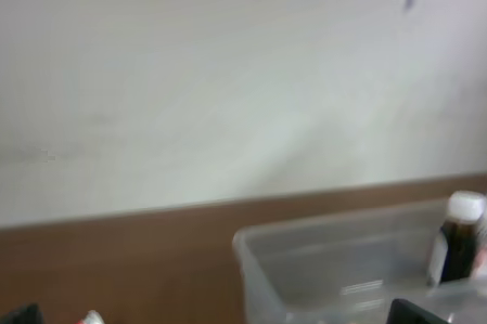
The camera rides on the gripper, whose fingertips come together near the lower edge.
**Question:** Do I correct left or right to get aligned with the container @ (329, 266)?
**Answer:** My answer: right.

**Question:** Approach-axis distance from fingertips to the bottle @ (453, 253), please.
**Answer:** About 23.6 centimeters, forward only.

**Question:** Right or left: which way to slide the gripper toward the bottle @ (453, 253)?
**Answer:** Right for the bottle @ (453, 253).

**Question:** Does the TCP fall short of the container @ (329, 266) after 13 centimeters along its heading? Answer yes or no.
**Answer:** yes

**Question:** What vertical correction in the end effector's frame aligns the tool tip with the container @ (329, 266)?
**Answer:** Move 16.6 centimeters down.

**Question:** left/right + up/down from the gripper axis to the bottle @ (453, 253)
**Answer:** Go 25.0 centimeters right and 14.5 centimeters down.

